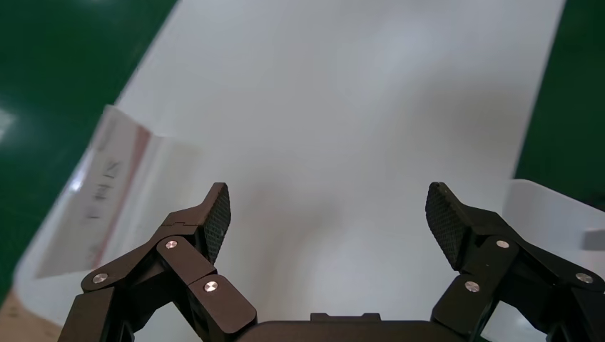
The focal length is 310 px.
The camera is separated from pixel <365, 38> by 0.481 m.
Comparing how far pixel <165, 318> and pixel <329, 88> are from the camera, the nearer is pixel <165, 318>.
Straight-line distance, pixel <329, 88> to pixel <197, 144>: 0.204 m.
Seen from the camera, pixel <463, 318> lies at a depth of 0.074 m.
